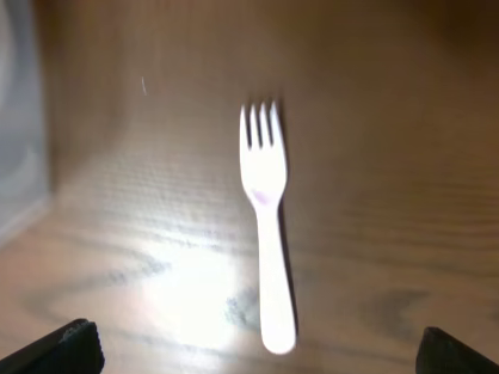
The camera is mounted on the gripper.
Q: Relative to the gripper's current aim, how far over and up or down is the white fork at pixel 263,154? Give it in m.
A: right: 0.005 meters, up: 0.011 meters
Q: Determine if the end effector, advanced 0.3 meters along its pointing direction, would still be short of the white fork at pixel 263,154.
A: no
